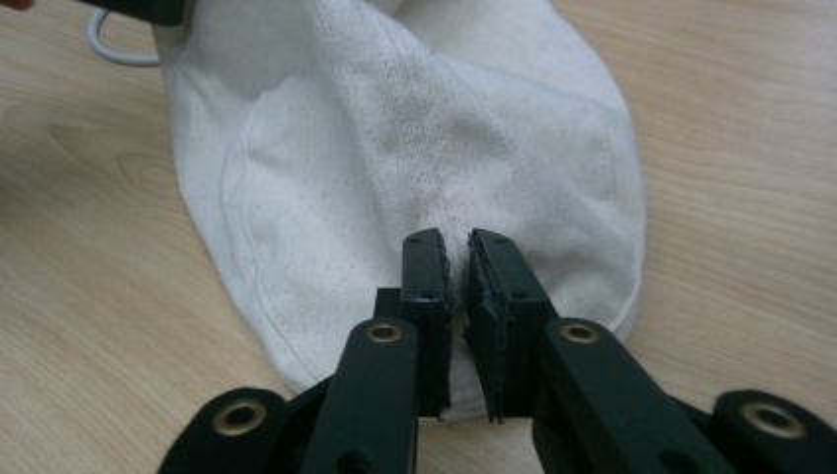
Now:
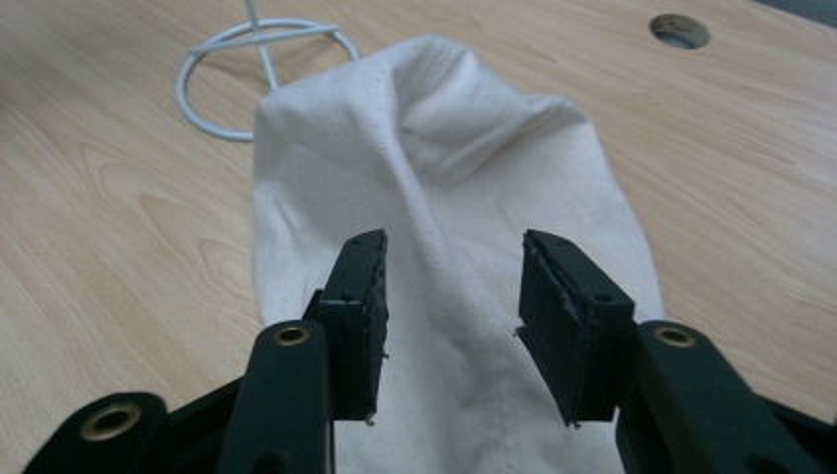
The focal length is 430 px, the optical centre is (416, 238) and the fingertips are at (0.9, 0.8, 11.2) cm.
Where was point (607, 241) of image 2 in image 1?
[554, 62]
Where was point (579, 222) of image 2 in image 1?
[522, 49]
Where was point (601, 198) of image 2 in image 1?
[541, 21]
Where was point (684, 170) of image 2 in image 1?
[632, 14]
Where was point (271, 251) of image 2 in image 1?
[186, 128]
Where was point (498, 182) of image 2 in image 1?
[428, 31]
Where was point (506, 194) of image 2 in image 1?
[439, 41]
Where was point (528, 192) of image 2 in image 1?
[462, 35]
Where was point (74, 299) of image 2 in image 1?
out of view
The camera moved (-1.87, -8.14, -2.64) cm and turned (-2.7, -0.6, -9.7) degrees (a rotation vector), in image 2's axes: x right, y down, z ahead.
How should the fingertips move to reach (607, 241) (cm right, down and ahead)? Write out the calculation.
Match in image 1: (554, 62)
Lens distortion: small
With the camera's turn undone = (554, 62) rotated by (2.7, 0.6, 9.7) degrees = (592, 64)
Shift in y = 64 - 241 = -177 px
Pixels from centre = 64 - 238 = -174 px
Depth = (focal length * move down - pixels from centre * move ahead) / shift = (430 * (-8.14) - (-174) * (-2.64)) / (-177) = (-3500.2 - 459.36) / (-177) = -3959.56 / (-177) = 22.4 cm
Right of the camera = (x - centre x) * depth / focal length = (607 - 416) * 22.4 / 430 = 9.9 cm
Down from the camera = (y - centre y) * depth / focal length = (241 - 238) * 22.4 / 430 = 0.2 cm
From the fingertips = (right, down, depth) - fingertips = (9.9, 0.2, 22.4) - (0.9, 0.8, 11.2) = (9.0, -0.6, 11.2) cm
If I closed now, would that point be between the fingertips? no
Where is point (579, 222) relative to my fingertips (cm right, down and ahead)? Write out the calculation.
Match in image 1: (522, 49)
Lens distortion: small
With the camera's turn undone = (522, 49) rotated by (2.7, 0.6, 9.7) degrees = (562, 45)
Shift in y = 45 - 222 = -177 px
Pixels from centre = 45 - 238 = -193 px
Depth = (focal length * move down - pixels from centre * move ahead) / shift = (430 * (-8.14) - (-193) * (-2.64)) / (-177) = (-3500.2 - 509.52) / (-177) = -4009.72 / (-177) = 22.7 cm
Right of the camera = (x - centre x) * depth / focal length = (579 - 416) * 22.7 / 430 = 8.6 cm
Down from the camera = (y - centre y) * depth / focal length = (222 - 238) * 22.7 / 430 = -0.8 cm
From the fingertips = (right, down, depth) - fingertips = (8.6, -0.8, 22.7) - (0.9, 0.8, 11.2) = (7.7, -1.6, 11.5) cm
If I closed now, would that point be between the fingertips? no
